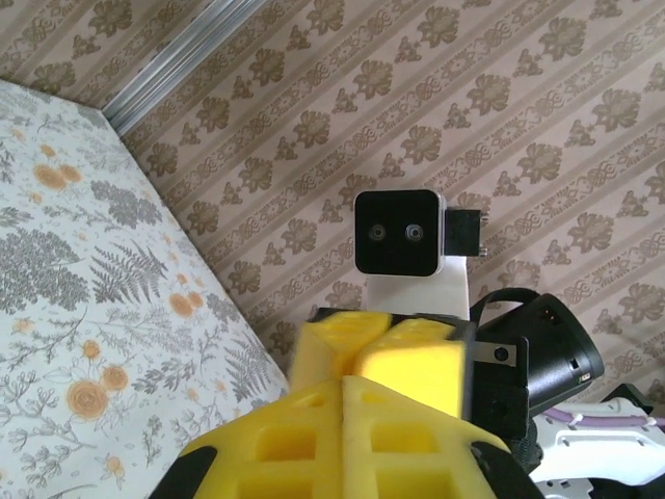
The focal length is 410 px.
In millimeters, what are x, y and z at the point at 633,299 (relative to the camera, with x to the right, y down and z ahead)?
(485, 81, 653)

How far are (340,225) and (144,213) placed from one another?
0.330 metres

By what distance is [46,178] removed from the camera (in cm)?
51.8

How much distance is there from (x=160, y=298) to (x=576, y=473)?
514mm

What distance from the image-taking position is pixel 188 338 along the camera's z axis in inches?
22.17

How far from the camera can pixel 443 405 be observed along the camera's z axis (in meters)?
0.114

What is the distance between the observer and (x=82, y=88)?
27.08 inches

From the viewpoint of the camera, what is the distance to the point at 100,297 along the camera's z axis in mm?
473

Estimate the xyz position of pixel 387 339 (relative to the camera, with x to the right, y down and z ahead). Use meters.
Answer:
(0.016, 0.028, 0.126)

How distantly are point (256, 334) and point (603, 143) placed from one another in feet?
2.250

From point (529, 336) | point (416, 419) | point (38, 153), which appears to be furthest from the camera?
point (38, 153)

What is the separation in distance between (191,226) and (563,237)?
2.203ft

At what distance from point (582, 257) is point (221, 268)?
640 mm

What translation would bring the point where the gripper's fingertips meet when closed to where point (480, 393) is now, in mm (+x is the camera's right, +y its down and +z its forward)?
(60, 27, 79)

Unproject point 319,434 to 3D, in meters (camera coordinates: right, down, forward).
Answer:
(-0.003, 0.031, 0.068)

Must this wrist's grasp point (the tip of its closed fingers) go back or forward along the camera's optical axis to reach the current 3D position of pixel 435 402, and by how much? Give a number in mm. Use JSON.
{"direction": "forward", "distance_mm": 19}

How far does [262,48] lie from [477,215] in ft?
2.222

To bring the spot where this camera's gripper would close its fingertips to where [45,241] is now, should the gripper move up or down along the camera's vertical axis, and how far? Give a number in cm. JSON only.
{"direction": "up", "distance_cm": 4.4}

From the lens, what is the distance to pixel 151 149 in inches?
31.29

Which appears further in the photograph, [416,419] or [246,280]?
[246,280]

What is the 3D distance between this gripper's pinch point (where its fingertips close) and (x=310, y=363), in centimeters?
2.8

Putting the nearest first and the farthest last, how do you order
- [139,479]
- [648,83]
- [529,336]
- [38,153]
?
1. [529,336]
2. [139,479]
3. [38,153]
4. [648,83]

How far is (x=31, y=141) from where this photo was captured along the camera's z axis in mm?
538

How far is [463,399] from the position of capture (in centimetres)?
12.1

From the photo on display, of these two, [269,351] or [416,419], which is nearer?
[416,419]

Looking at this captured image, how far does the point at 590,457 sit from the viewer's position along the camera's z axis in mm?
327
